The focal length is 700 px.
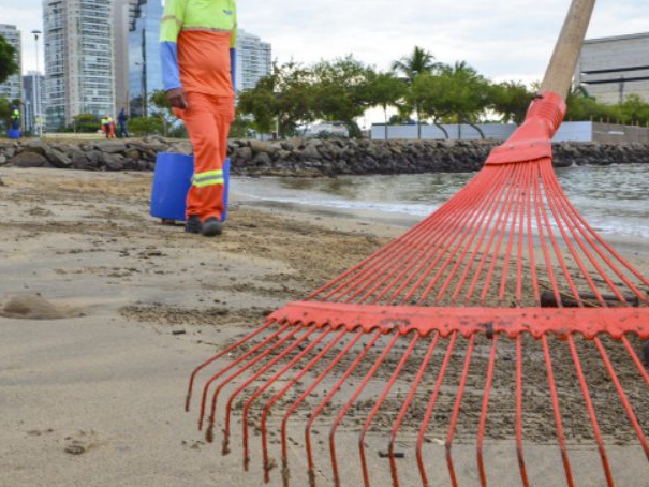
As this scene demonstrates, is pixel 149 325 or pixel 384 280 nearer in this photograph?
pixel 384 280

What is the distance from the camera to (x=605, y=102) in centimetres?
8045

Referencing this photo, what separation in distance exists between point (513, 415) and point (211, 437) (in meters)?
0.68

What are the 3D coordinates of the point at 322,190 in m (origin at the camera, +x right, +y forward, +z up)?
(-0.05, 13.31, 1.01)

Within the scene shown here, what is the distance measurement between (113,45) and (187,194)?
7705 cm

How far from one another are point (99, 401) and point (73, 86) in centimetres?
7796

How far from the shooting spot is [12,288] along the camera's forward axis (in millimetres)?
2529

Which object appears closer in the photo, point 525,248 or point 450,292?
point 450,292

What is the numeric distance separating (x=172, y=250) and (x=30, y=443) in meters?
2.41

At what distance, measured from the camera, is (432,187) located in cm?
1575

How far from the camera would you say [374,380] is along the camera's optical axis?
1751 millimetres

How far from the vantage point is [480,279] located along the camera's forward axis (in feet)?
10.1

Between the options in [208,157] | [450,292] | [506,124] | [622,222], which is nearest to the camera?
[450,292]

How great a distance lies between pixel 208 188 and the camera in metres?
4.54

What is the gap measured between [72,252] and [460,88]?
150 ft

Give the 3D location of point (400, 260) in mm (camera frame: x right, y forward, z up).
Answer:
(169, 1587, -37)

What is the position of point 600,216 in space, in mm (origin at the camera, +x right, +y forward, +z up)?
(3227, 8430, 325)

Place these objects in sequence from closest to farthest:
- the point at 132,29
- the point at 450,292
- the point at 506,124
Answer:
the point at 450,292 → the point at 506,124 → the point at 132,29

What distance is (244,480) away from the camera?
1193 millimetres

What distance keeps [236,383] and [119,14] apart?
83427 mm

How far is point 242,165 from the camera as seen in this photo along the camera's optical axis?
21.0m

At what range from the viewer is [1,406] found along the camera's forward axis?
4.72ft

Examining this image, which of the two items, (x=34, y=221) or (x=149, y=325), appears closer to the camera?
(x=149, y=325)
